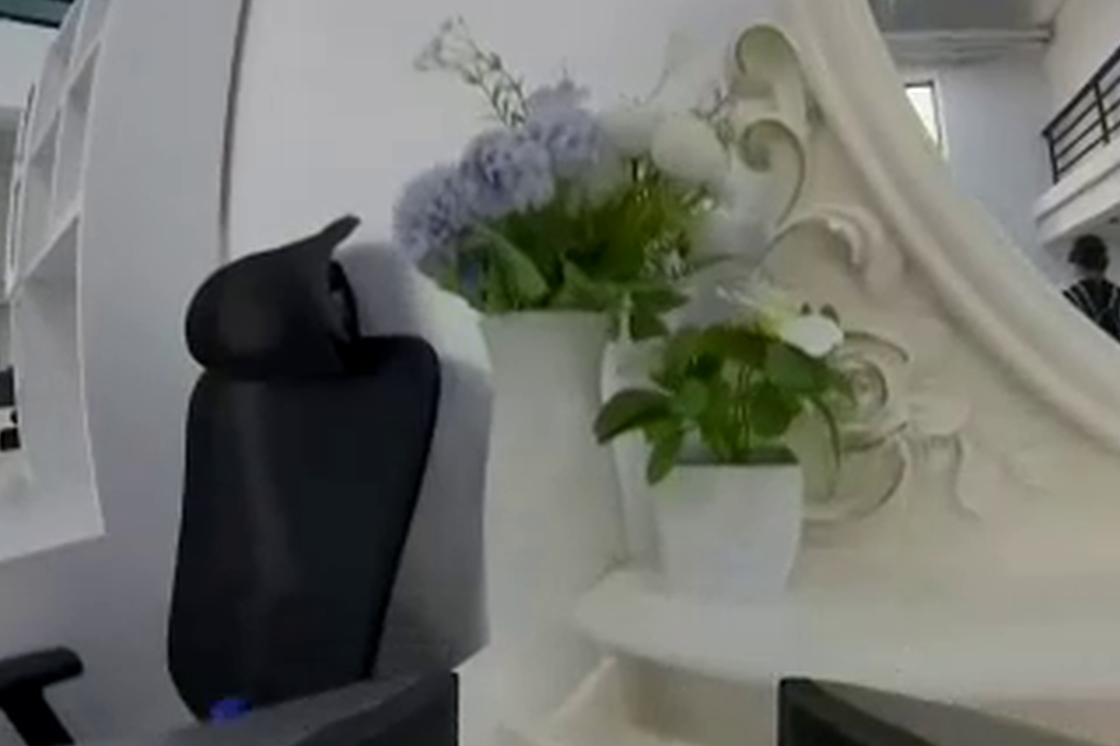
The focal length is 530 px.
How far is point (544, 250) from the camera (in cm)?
25.1
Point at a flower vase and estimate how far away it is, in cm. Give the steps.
Location: (551, 481)
Opposite edges: (484, 510), (620, 508)
Size in pixels = √((620 - 484)² + (510 - 508)²) = 136 px
Actual size ≈ 7.9 cm
Distance from the camera = focal length · actual size / size in pixels = 530 · 7.9 / 136 = 30.8 cm
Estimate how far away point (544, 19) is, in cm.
42.7
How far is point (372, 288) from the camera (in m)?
0.587
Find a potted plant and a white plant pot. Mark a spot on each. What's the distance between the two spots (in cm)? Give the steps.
Potted plant: pixel (722, 408), depth ≈ 21.8 cm
White plant pot: pixel (729, 527), depth ≈ 22.8 cm
Offset across the image ≈ 5.2 cm
Depth offset = 22.8 - 21.8 = 1.0 cm
Total distance = √(offset across the image² + depth offset²) = √(5.2² + 1.0²) = 5.3 cm
